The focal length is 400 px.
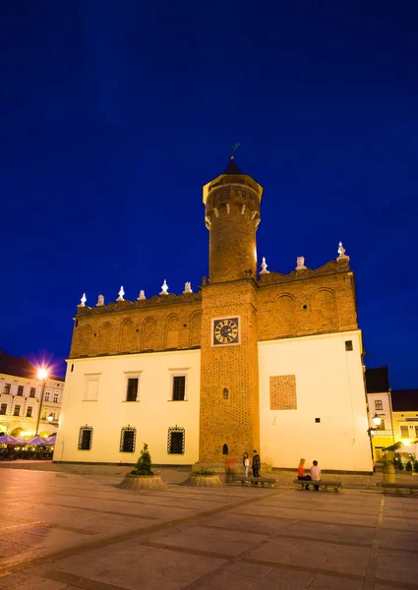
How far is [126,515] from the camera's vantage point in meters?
8.64

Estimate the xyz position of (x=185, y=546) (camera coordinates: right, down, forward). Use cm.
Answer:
(-37, 393, 619)

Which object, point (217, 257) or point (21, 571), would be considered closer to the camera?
point (21, 571)

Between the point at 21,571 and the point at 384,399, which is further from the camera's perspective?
the point at 384,399

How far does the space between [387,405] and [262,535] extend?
46.3m

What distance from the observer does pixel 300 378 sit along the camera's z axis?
23250mm

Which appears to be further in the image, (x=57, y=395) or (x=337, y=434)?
(x=57, y=395)

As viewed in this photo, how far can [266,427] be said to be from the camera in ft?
76.7

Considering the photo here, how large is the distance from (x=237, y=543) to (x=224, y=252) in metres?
21.4

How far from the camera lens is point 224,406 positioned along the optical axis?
2289cm

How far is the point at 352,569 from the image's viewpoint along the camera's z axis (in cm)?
521

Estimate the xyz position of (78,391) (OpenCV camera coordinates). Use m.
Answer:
(-10.04, 7.44, 30.42)

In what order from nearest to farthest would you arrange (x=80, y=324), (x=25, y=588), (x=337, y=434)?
(x=25, y=588) → (x=337, y=434) → (x=80, y=324)

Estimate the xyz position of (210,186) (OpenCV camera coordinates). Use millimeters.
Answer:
(144, -7980, 29094)

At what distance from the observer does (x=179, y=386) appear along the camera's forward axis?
2680 centimetres

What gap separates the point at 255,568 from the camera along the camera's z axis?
5160mm

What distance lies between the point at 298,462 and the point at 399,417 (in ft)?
112

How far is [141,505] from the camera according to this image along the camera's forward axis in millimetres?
10188

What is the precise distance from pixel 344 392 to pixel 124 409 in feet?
49.1

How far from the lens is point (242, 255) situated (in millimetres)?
26375

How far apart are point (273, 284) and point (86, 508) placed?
1896 cm

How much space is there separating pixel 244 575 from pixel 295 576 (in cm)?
63

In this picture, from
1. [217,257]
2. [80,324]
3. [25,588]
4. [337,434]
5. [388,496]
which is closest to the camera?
[25,588]
